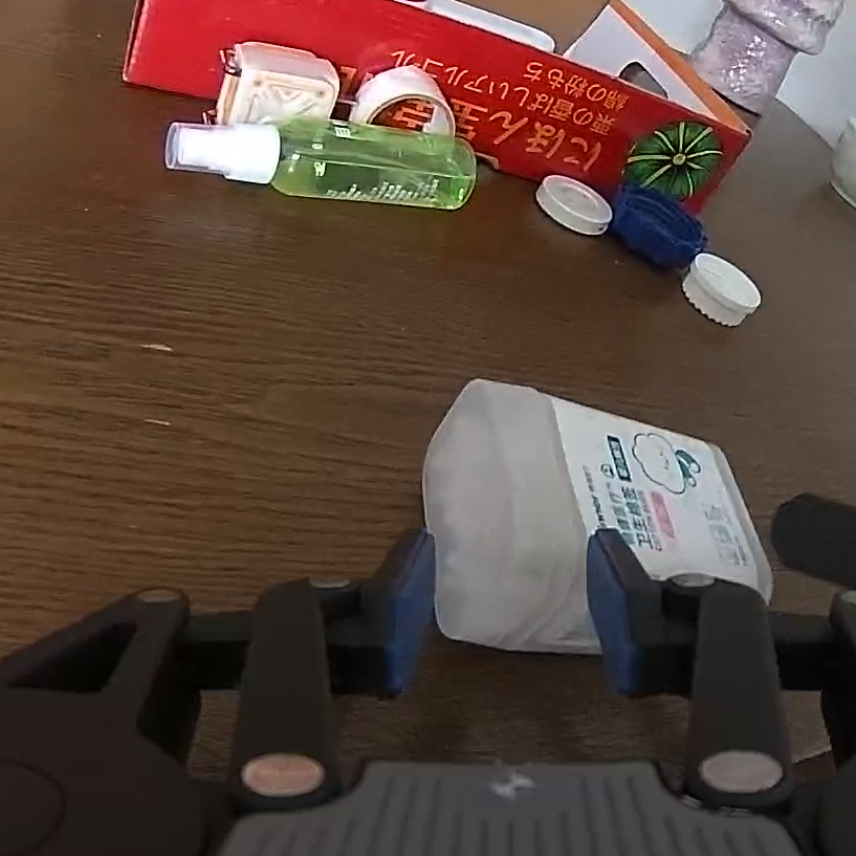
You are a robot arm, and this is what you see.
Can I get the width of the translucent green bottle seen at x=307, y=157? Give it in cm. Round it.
Probably around 3cm.

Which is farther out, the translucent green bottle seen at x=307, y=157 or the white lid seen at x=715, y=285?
The white lid is farther.

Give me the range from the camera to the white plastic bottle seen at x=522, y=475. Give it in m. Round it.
0.17m or so.

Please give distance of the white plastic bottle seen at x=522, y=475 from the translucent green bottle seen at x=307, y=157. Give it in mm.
Just about 174mm.

